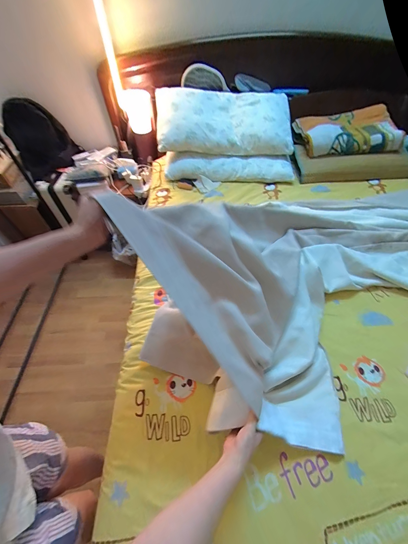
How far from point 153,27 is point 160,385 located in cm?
154.2

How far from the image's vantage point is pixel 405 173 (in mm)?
1256

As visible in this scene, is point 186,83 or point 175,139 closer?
point 175,139

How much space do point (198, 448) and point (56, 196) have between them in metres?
1.46

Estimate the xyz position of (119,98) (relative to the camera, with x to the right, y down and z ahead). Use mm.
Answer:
(-487, -986, 1357)

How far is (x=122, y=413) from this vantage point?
602mm

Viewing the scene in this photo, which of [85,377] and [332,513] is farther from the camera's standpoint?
[85,377]

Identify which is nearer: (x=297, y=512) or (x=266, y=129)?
(x=297, y=512)

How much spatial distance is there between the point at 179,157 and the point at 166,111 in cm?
23.3

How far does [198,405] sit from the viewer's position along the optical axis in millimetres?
596

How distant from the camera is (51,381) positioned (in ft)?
3.99

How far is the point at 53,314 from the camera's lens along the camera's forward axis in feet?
4.59

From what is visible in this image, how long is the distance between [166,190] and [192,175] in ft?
0.54

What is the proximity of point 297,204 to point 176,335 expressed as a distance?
84.4 cm

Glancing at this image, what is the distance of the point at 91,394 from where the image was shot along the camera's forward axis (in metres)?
1.18

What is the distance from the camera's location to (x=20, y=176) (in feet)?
4.16

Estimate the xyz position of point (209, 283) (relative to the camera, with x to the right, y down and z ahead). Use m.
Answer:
(0.013, 0.029, 0.514)

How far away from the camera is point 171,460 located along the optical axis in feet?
1.73

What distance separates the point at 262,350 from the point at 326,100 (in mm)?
1647

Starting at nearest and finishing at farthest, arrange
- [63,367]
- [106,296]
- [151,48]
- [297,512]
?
[297,512], [151,48], [63,367], [106,296]

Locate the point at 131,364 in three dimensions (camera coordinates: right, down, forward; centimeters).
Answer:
(-22.2, 28.8, 67.4)

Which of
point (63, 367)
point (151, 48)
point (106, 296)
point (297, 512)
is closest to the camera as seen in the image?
point (297, 512)

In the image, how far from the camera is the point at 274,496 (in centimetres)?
48.8
